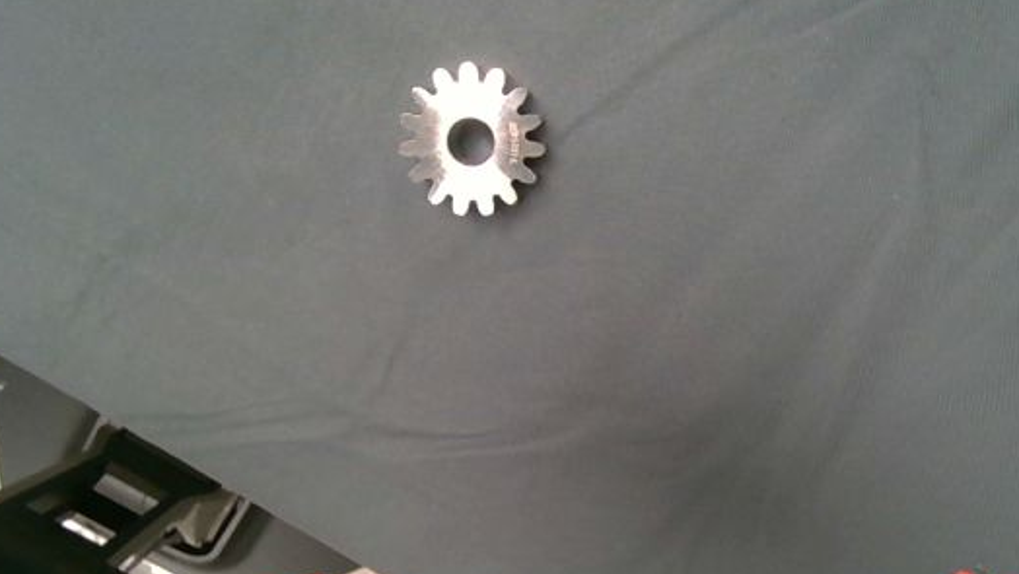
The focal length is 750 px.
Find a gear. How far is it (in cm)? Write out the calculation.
Pixel: (475, 104)
Endpoints: (438, 68), (498, 197)
Apparent size = √((498 - 438)² + (197 - 68)²) = 142 px
Actual size ≈ 4.9 cm
Depth = focal length × actual size / apparent size = 750 × 4.9 / 142 = 25.9 cm
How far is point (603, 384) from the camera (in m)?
0.319
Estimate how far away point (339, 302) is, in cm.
30.3
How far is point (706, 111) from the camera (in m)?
0.274
